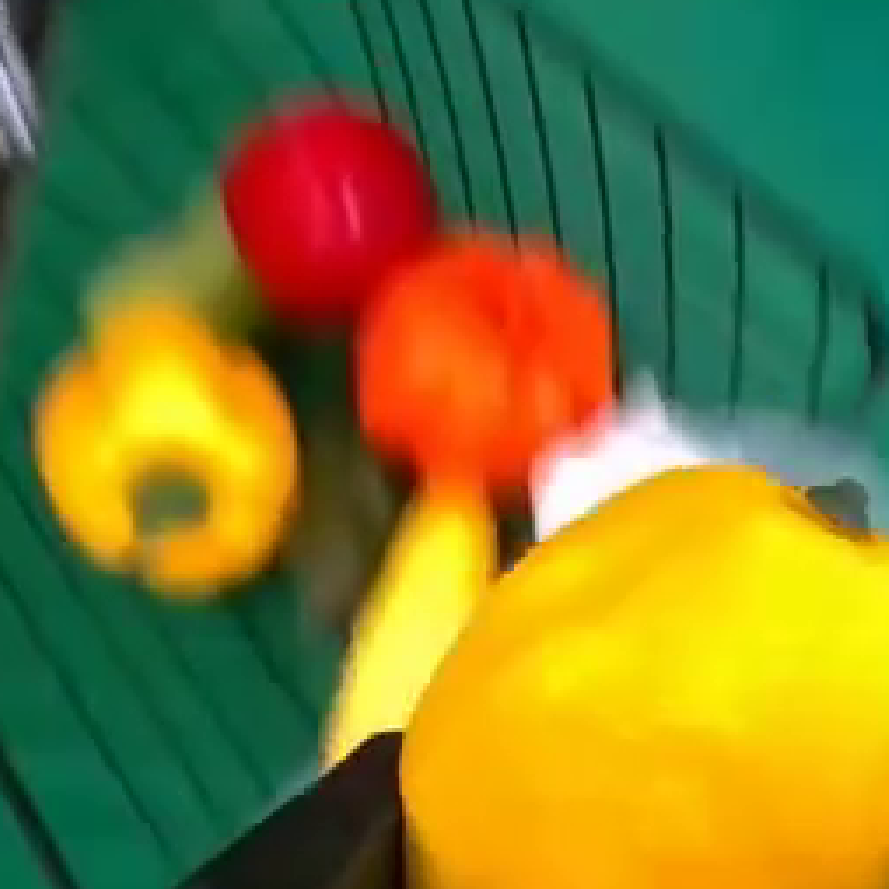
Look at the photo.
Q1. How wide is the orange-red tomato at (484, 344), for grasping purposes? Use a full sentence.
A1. The span of the orange-red tomato at (484, 344) from edge to edge is 78 mm.

